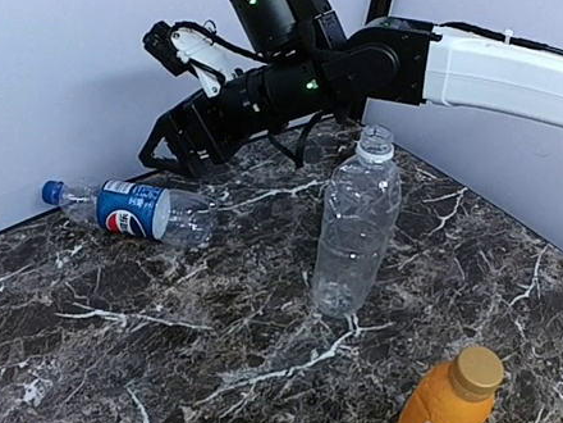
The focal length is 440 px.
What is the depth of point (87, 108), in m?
0.503
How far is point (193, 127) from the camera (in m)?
0.364
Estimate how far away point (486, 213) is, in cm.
68.7
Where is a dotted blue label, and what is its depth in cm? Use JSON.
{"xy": [127, 205], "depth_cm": 47.7}
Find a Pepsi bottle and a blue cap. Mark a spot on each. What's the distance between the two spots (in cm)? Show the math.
Pepsi bottle: pixel (178, 218), depth ≈ 52.7 cm
Blue cap: pixel (53, 187), depth ≈ 49.5 cm
Offset across the image ≈ 17.5 cm
Depth offset = 52.7 − 49.5 = 3.2 cm
Distance = √(offset across the image² + depth offset²) = √(17.5² + 3.2²) = 17.8 cm
